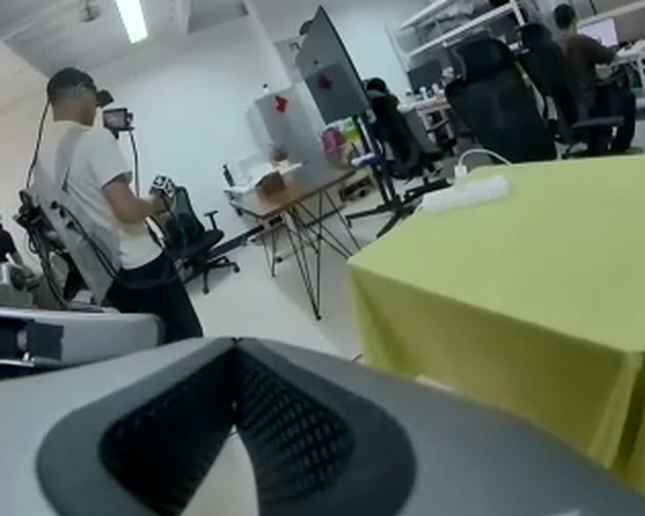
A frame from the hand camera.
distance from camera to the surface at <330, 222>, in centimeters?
I'd say 329.9 centimeters.
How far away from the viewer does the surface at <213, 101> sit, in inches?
121.5 inches.
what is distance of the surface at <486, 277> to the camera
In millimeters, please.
Its depth is about 541 millimeters.
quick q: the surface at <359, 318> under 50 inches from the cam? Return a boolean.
True
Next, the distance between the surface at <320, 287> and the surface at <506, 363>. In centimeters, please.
Somewhere around 174.5 centimeters.
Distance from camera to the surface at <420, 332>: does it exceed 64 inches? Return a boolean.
False
